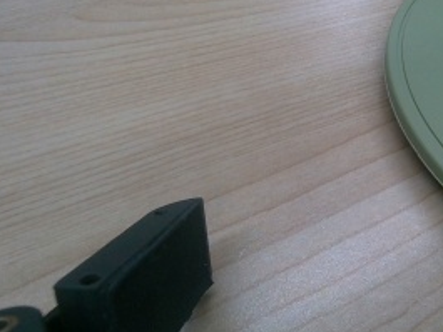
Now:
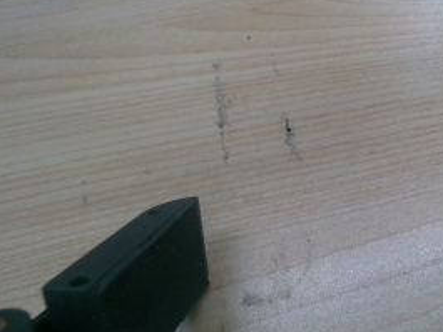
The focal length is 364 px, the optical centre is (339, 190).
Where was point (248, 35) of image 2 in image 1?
out of view
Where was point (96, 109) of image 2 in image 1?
out of view
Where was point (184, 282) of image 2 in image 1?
on the gripper
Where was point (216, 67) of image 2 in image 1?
out of view
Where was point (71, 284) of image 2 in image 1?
on the gripper
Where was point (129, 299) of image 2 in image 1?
on the gripper
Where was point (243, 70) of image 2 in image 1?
out of view
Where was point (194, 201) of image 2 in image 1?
on the gripper
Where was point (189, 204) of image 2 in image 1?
on the gripper
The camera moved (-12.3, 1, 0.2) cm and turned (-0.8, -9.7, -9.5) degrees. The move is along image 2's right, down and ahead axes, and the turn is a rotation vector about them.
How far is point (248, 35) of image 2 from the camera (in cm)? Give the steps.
Match in image 1: out of view, so can't triangulate
Depth ≈ 13.9 cm
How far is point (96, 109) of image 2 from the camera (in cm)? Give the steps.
Match in image 1: out of view, so can't triangulate
Depth ≈ 12.4 cm
